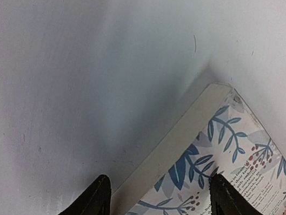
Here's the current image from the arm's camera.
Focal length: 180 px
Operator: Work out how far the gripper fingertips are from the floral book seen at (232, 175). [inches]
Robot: around 1.7 in
